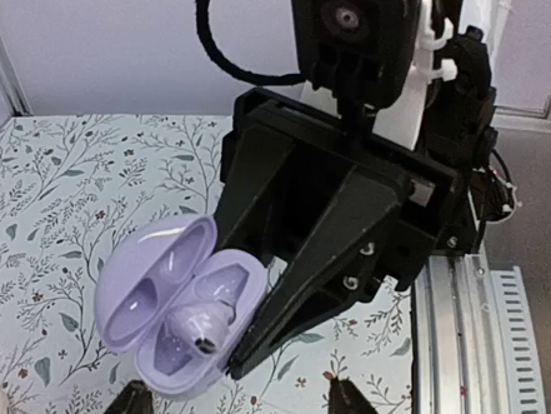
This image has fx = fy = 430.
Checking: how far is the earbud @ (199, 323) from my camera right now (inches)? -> About 4.2 in.
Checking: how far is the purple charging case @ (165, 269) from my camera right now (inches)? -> About 4.5 in.
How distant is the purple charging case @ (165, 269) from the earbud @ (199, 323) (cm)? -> About 1.8 cm.
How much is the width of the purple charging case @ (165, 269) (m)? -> About 0.041 m.
